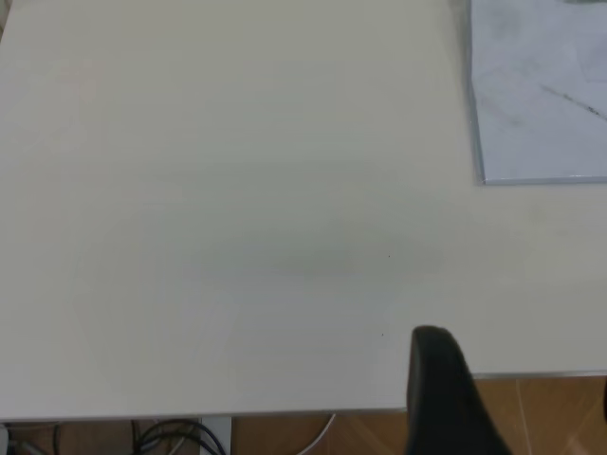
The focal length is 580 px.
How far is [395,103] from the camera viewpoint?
1.893 feet

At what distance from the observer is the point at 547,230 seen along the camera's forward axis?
20.30 inches

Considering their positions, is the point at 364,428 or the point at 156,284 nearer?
the point at 156,284

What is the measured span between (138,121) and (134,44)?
0.101 metres

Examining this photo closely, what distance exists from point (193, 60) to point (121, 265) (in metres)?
0.234

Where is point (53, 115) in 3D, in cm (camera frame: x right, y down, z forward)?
(-25.1, -11.7, 57.5)

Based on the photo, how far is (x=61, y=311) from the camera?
1.603 feet

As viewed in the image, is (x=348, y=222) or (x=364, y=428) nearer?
(x=348, y=222)

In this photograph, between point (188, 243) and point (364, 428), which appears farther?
point (364, 428)

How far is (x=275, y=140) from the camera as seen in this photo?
560mm

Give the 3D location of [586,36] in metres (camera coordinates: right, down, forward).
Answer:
(0.284, -0.204, 0.602)

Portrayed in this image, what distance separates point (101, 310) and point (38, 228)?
0.335 ft

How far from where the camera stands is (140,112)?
576 mm

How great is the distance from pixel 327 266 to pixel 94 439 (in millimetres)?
980

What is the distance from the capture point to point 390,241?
1.683 ft

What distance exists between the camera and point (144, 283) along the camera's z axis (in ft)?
1.634

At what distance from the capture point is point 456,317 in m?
0.482

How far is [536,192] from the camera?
532 millimetres

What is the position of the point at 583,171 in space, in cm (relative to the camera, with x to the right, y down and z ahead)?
(25.1, -5.8, 53.8)

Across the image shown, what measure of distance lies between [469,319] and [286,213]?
182 mm

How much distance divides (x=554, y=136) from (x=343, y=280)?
9.73 inches
